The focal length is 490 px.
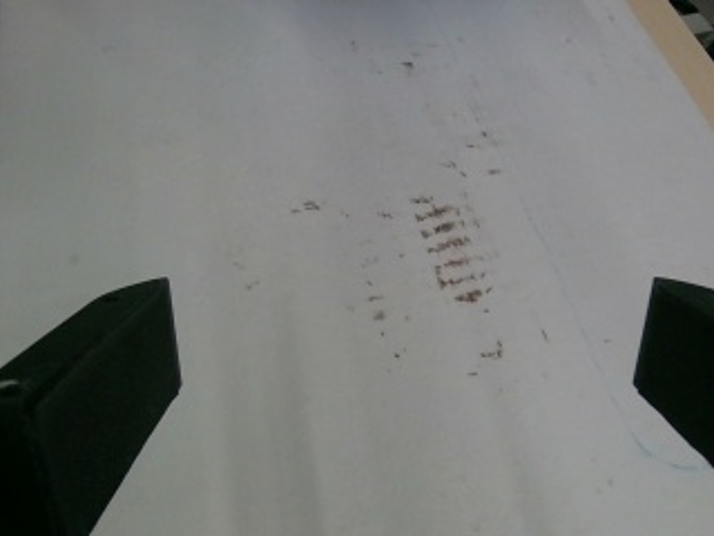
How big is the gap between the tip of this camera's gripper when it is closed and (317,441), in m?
0.135

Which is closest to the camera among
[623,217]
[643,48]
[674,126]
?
[623,217]

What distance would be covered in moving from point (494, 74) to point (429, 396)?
0.815 ft

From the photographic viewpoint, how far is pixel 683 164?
14.15 inches

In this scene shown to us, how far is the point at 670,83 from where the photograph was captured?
402 millimetres

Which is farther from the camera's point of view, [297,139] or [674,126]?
[674,126]

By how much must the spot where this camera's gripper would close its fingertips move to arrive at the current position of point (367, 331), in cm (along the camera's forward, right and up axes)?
(13.8, -0.5, -2.6)

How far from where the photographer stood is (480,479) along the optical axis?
229 millimetres

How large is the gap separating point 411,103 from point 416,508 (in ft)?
0.809

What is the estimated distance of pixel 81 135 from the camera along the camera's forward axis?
268mm

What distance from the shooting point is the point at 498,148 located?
0.327 metres

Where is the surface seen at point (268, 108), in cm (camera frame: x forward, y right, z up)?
(30.2, -5.5, 9.9)

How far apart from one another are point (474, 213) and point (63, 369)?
0.264m

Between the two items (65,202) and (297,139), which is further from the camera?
(297,139)

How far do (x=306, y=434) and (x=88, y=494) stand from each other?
16.4 cm

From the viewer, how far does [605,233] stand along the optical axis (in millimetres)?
313

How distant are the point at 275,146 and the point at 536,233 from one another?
16.9 cm

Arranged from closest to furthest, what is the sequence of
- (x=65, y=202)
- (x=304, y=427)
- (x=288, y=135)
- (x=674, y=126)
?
(x=304, y=427)
(x=65, y=202)
(x=288, y=135)
(x=674, y=126)

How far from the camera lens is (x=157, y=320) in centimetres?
8.5

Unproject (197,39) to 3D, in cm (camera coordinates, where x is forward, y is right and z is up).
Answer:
(31.7, -10.4, 15.0)

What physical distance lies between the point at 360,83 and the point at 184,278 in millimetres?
178

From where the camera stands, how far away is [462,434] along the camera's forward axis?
0.777ft

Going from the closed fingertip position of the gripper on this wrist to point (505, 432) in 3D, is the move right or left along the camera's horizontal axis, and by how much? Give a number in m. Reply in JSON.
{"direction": "right", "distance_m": 0.064}

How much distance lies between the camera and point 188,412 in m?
0.217

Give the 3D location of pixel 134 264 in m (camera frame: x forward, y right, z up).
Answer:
(0.242, -0.110, 0.002)

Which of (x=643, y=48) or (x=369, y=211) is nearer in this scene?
(x=369, y=211)

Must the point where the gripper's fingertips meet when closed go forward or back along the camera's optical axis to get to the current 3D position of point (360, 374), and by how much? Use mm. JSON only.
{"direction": "forward", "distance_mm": 128}
